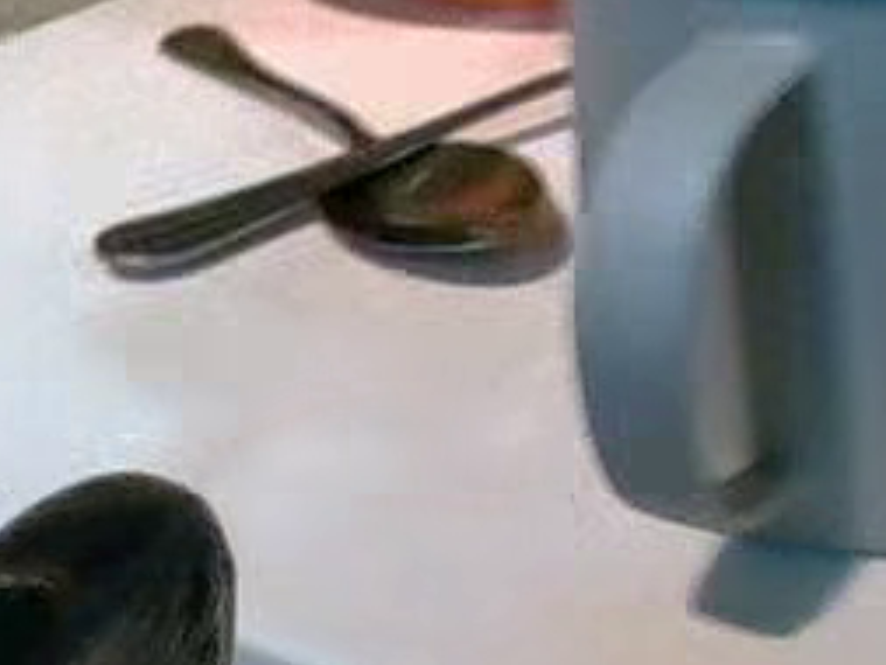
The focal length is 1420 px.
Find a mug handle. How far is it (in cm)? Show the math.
Location: (656, 201)
Edge pixels: (667, 515), (703, 40)
Size in the image = sqrt((703 - 667)^2 + (515 - 40)^2) = 476 px
True size: about 5.0 cm
Depth = focal length * true size / size in the image = 1420 * 5.0 / 476 = 14.9 cm
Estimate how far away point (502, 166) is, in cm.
28.3
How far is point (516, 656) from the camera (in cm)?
17.4
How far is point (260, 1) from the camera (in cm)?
42.3
